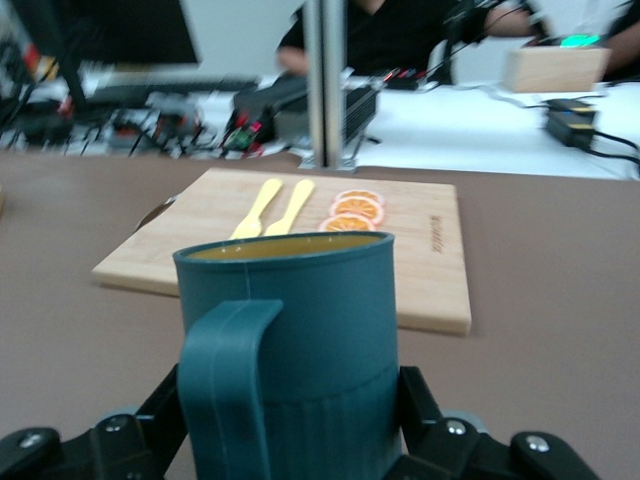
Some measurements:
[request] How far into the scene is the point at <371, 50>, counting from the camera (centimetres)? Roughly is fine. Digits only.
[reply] 141
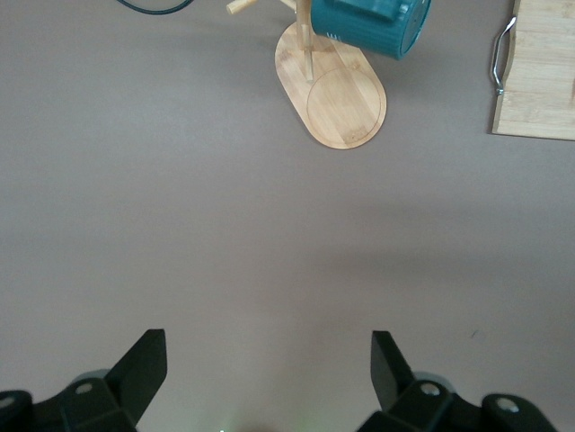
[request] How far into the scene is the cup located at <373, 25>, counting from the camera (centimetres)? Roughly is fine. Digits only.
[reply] 32
